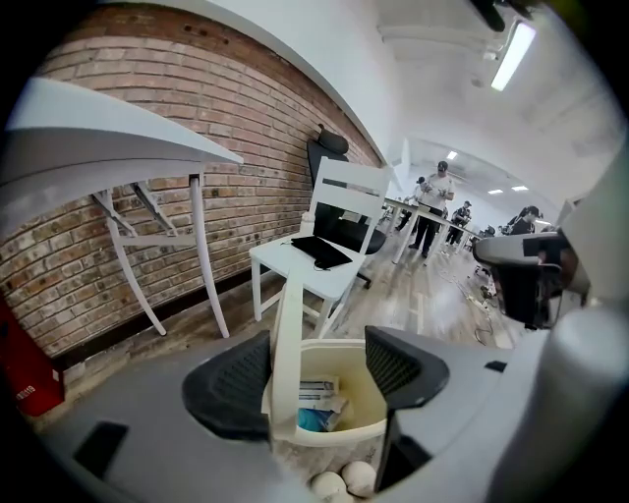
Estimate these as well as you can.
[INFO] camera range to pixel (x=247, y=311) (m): 0.773
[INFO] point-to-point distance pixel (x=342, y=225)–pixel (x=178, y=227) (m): 0.961
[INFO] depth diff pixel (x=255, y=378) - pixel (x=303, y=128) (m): -0.765
